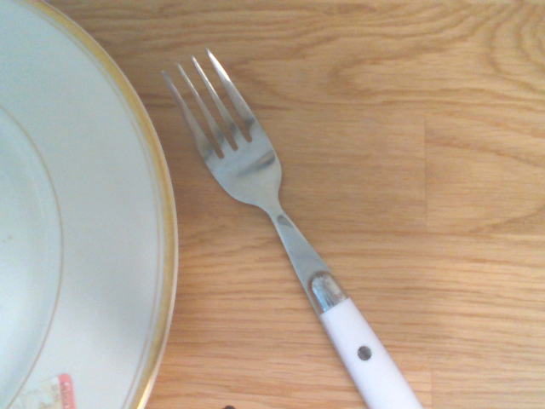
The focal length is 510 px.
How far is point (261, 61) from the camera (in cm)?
23.2
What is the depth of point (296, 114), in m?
0.23
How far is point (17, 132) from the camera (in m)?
0.21
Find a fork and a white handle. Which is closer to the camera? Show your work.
Fork: pixel (244, 166), depth ≈ 22.0 cm
White handle: pixel (383, 387), depth ≈ 18.9 cm
Depths: 18.9 < 22.0
Closer to the camera: white handle
